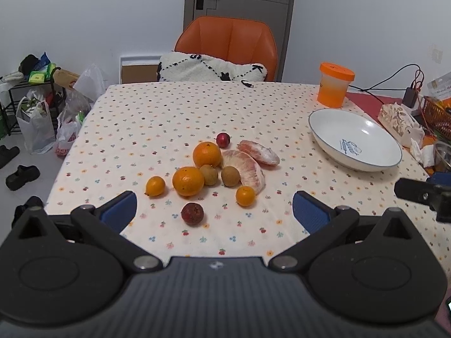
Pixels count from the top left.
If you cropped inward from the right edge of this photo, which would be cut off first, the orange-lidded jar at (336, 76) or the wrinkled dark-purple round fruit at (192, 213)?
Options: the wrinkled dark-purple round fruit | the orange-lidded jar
the orange-lidded jar

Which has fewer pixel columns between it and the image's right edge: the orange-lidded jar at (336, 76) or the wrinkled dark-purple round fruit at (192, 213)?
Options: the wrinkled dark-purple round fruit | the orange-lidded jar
the orange-lidded jar

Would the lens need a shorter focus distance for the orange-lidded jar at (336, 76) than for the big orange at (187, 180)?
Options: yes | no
no

